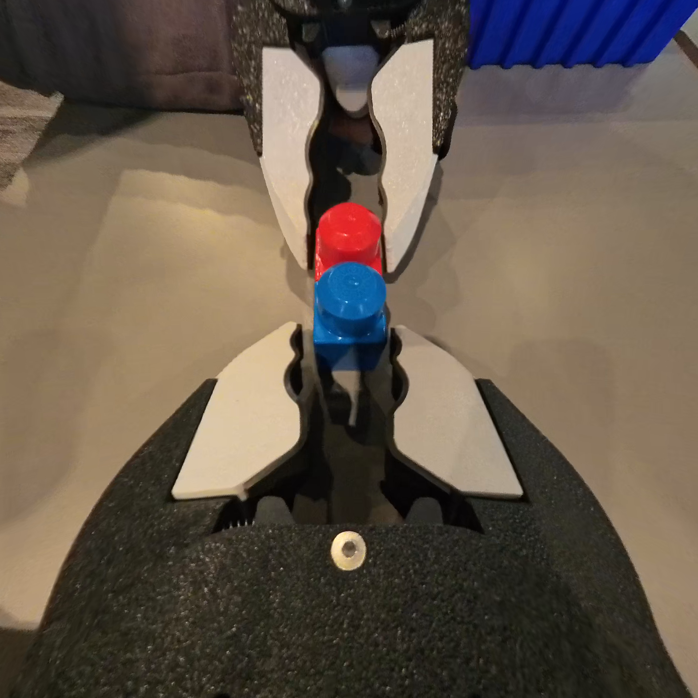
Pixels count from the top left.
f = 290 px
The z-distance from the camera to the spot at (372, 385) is 15.4 cm.
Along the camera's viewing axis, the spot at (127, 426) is 14.1 cm out.
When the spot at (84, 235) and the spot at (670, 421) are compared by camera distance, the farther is the spot at (84, 235).
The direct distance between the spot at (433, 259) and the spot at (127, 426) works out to 19.4 cm.
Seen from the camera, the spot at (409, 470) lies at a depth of 6.8 cm.
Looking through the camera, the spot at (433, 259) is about 18.9 cm away.
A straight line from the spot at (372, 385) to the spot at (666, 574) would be 15.1 cm long.
